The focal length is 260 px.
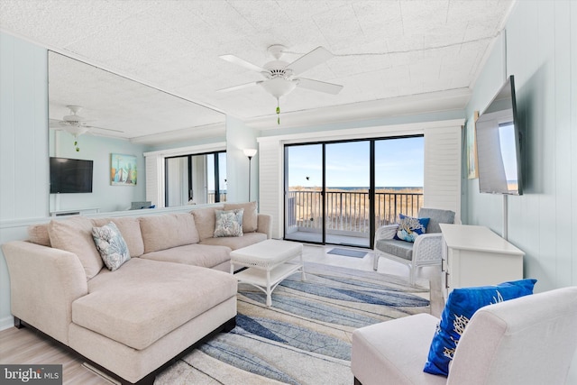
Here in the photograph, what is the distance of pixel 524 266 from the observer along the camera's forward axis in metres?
1.73

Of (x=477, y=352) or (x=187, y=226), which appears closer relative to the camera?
(x=477, y=352)

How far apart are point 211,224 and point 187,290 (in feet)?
6.77

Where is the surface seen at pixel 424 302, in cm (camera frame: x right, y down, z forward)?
(132, 107, 257)

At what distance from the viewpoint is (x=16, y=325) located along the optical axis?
208 centimetres

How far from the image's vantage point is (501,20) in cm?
206

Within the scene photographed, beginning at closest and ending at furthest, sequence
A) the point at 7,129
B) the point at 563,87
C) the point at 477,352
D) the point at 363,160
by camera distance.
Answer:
1. the point at 477,352
2. the point at 563,87
3. the point at 7,129
4. the point at 363,160

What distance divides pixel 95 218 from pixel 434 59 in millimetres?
3714

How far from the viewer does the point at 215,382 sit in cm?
152

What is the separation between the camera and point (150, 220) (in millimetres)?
2938

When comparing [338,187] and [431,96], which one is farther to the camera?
[338,187]

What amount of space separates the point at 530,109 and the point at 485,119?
0.48 metres

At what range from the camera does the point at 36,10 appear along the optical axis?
75.2 inches

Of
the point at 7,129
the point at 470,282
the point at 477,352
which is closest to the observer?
the point at 477,352

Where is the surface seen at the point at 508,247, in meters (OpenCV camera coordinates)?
(1.45, 0.36, 1.75)

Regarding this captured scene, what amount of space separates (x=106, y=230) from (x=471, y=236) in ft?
9.91

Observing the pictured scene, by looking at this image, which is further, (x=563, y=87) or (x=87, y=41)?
(x=87, y=41)

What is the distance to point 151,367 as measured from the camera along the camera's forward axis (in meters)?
1.45

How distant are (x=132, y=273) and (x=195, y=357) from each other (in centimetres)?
84

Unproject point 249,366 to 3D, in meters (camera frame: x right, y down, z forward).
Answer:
(-0.25, 1.09, 1.66)

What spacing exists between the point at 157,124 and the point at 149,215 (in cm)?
124

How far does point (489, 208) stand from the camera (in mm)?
2619

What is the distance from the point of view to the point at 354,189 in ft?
18.1
